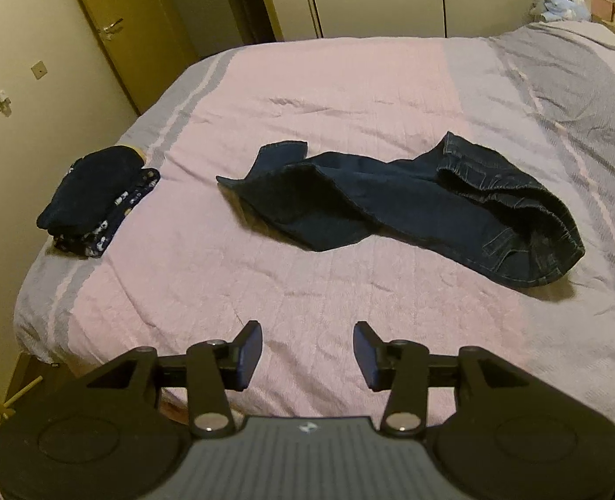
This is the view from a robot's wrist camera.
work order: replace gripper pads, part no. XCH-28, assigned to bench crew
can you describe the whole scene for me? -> a pair of black grippers reaches in from the bottom over a bed with a pink and grey cover. a dark navy garment lies crumpled across the middle, and a small folded pile sits near the left edge. behind the bed there's a plain wall and a brownish yellow door at the upper left.
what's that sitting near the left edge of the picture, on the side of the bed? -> it's a small pile of folded dark fabric, with a patterned piece at the bottom.
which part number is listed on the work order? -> the part number is XCH-28.
From where the camera sits, does point (261,108) lie nearer than point (188,98)? -> Yes
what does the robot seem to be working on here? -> folding clothes
depth of point (126,278)
No need to be exact. -> 627 millimetres
Give me the depth of the bed located at (314,100). No need to be exact. -> 909 millimetres
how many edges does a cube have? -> 12 edges
Find the distance between point (334,1) and the camera. No need to be exact. -> 1776 millimetres
